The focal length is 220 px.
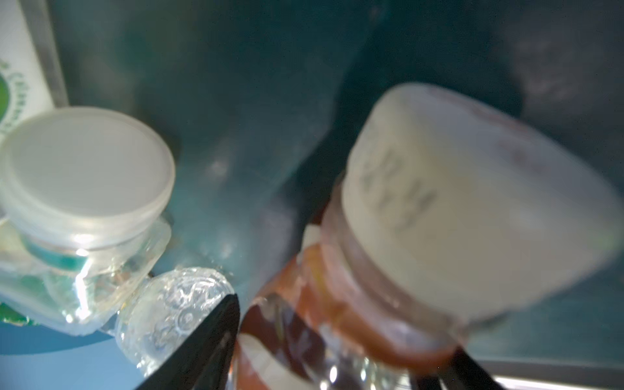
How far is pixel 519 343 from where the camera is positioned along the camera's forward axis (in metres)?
0.09

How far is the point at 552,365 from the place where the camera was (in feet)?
0.32

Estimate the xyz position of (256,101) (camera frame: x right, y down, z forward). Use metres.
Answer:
(-0.016, -0.021, 0.063)

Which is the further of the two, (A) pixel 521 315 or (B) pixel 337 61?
(A) pixel 521 315

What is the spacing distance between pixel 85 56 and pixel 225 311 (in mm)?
97

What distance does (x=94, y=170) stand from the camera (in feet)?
0.20

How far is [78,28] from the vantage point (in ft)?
0.22

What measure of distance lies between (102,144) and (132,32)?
0.03 m

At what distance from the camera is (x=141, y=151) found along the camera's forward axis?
69 mm

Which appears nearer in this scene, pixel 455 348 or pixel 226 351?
pixel 455 348

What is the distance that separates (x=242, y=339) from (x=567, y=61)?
10.4 cm

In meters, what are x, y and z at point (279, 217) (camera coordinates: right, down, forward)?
(-0.015, 0.015, 0.095)

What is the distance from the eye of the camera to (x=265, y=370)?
0.220ft

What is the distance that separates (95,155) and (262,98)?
0.166 ft

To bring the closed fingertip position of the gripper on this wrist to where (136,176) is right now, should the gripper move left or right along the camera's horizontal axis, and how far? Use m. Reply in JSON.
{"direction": "left", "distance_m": 0.054}

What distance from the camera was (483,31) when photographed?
39mm

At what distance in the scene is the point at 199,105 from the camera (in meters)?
0.07

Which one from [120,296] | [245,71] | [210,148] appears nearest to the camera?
[245,71]

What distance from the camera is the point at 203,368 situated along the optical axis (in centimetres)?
6.8

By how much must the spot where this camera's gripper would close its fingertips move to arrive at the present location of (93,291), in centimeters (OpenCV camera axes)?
(-9.8, -0.4, 0.4)

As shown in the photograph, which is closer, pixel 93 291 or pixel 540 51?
pixel 540 51

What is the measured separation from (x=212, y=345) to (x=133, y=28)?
9.4 cm

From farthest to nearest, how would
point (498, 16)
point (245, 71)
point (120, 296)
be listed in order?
point (120, 296) > point (245, 71) > point (498, 16)

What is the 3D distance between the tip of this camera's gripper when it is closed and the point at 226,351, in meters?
0.04

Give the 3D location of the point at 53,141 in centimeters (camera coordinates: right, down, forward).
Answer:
(-6.9, -1.0, 5.8)

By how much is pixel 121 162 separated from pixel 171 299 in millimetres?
113
